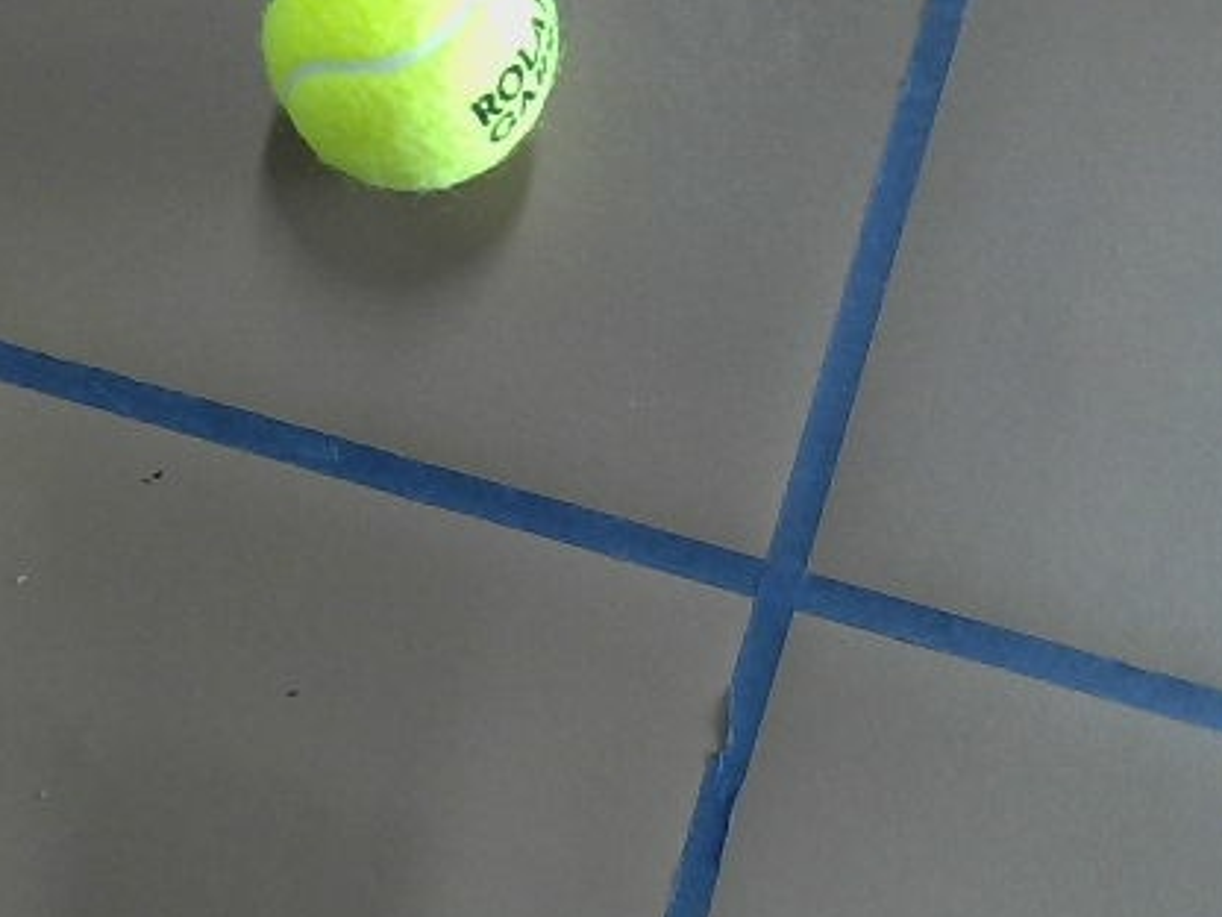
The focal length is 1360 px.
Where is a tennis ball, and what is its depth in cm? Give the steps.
Pixel: (409, 22)
Edge pixels: (262, 32), (559, 32)
Size in pixels = 559 − 262 = 297 px
Actual size ≈ 6.5 cm
Distance = focal length × actual size / size in pixels = 1360 × 6.5 / 297 = 29.8 cm
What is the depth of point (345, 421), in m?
0.345
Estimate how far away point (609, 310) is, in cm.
34.5
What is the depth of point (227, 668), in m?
0.342
